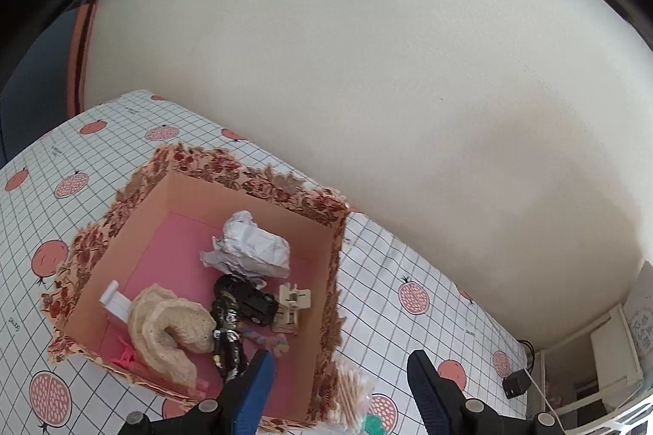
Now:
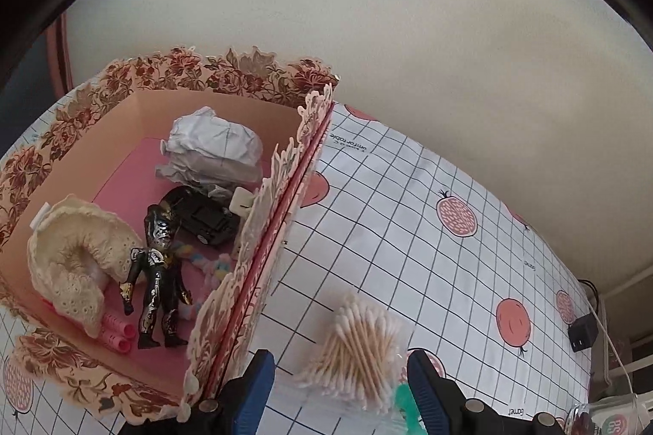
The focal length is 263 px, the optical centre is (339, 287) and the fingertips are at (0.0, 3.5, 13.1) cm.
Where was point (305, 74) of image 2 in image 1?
[323, 198]
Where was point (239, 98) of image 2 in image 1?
[267, 204]
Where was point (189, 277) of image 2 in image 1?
[246, 346]
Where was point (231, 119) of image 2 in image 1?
[269, 227]
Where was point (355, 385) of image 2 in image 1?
[340, 414]
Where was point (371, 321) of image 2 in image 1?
[350, 375]
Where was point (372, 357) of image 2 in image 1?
[350, 397]
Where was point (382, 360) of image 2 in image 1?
[357, 400]
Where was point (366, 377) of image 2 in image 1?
[347, 409]
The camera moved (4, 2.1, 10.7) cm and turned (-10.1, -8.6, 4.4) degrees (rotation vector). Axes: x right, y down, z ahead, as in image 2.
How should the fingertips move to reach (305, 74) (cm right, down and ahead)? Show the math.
Same point in image 1: (323, 198)
Lens distortion: too large to triangulate
Depth by eye ≈ 15.8 cm
Right of the camera ≈ -2.7 cm
Down from the camera ≈ -16.9 cm
From the fingertips = (right, down, depth) - fingertips = (-2.7, -16.9, 15.8) - (0.0, 3.5, 13.1) = (-2.7, -20.4, 2.7) cm
Between the fingers? no
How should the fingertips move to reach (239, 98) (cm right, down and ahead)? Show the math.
Same point in image 1: (267, 204)
Lens distortion: too large to triangulate
Depth by eye ≈ 17.6 cm
Right of the camera ≈ -8.8 cm
Down from the camera ≈ -16.7 cm
From the fingertips = (right, down, depth) - fingertips = (-8.8, -16.7, 17.6) - (0.0, 3.5, 13.1) = (-8.8, -20.2, 4.5) cm
Between the fingers? no
